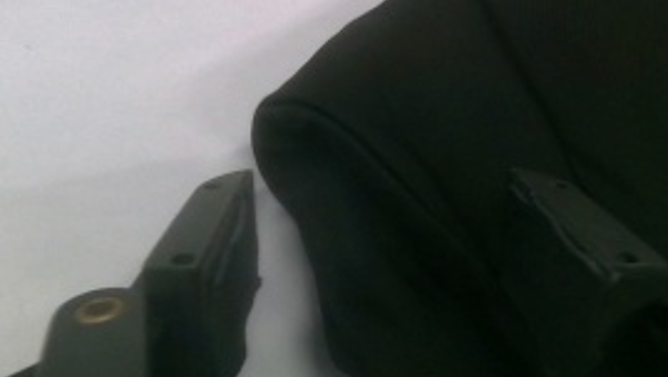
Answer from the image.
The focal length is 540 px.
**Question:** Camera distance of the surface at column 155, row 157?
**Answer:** That's 11 cm.

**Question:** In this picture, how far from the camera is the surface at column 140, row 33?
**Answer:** Approximately 11 cm.

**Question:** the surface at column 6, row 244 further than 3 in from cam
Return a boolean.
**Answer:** True

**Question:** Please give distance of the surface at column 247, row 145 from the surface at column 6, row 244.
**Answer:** Just about 5 cm.

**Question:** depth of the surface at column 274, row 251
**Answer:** Maybe 10 cm.

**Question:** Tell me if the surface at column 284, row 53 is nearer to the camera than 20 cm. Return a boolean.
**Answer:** True

